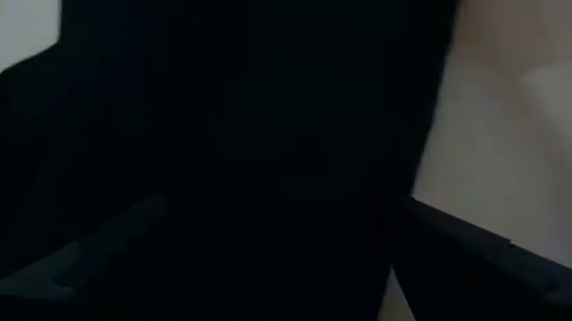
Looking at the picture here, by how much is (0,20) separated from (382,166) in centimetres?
22.1

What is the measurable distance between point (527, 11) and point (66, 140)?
19.1cm

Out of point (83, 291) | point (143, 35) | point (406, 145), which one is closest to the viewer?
point (83, 291)

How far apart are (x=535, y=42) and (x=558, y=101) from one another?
2.3 centimetres

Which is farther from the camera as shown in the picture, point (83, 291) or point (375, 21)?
point (375, 21)

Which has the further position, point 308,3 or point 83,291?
point 308,3

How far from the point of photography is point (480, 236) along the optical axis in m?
0.084

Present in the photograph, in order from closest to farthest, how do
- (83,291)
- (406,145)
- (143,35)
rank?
(83,291)
(406,145)
(143,35)

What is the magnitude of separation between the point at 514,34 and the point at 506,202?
0.206 feet

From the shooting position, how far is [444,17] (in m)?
0.155

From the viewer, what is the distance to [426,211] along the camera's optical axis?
97 millimetres

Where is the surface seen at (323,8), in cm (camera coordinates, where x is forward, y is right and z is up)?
(16.2, 1.5, 6.2)

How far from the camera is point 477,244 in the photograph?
79 mm

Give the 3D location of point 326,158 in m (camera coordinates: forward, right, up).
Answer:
(0.145, 0.014, 0.001)

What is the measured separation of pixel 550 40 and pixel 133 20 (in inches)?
6.64

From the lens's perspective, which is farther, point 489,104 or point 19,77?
point 19,77

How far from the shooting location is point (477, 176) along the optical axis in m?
0.134

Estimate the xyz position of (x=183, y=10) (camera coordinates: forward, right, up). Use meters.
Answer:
(0.176, -0.047, 0.068)

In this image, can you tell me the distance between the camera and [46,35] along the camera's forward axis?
0.196 meters

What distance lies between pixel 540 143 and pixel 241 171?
0.099m

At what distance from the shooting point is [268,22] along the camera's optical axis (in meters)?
0.166

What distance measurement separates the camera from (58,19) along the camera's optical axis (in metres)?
0.197

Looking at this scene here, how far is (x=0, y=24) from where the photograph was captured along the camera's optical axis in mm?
207
